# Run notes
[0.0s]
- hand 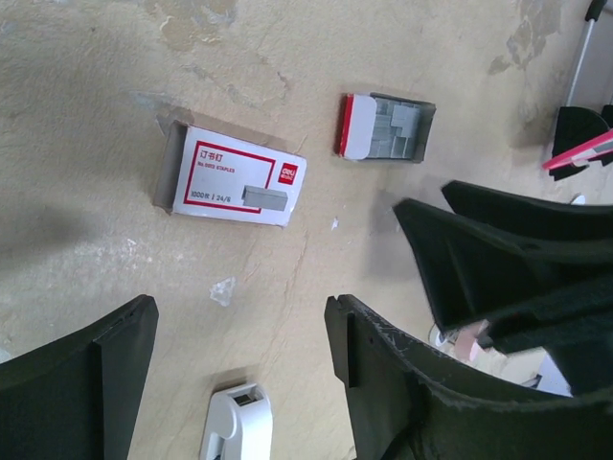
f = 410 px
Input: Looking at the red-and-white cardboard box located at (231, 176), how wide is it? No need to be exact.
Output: Roughly 4 centimeters.
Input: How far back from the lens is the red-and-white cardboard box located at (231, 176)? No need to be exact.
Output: Roughly 18 centimeters.
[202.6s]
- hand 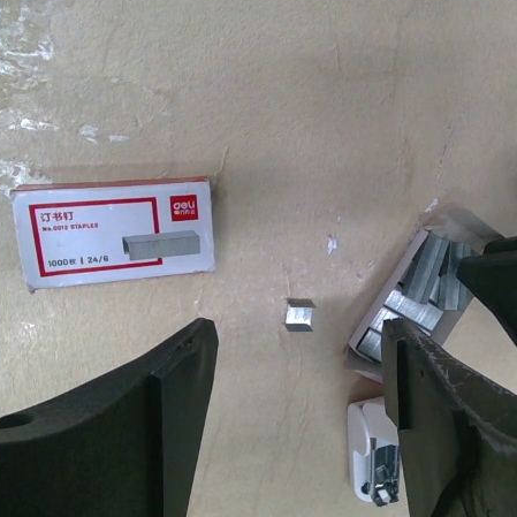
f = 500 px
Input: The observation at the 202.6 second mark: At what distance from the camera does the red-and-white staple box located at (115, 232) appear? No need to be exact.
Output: Roughly 18 centimeters.
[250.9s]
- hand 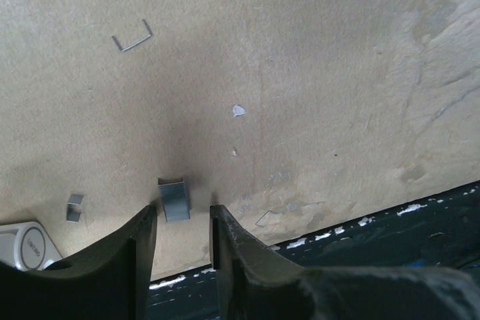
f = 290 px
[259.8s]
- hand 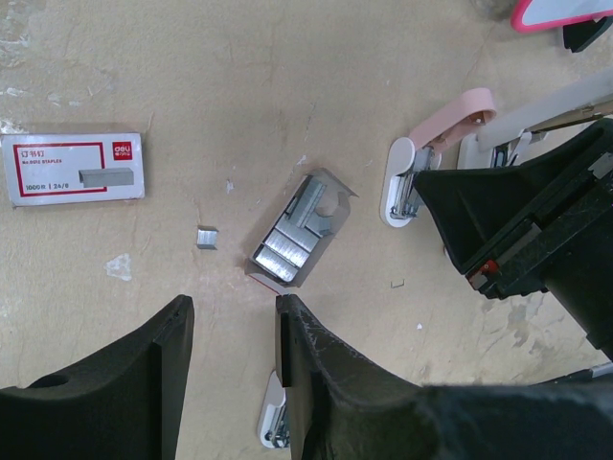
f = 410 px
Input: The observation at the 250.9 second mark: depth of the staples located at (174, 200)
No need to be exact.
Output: Roughly 15 centimeters.
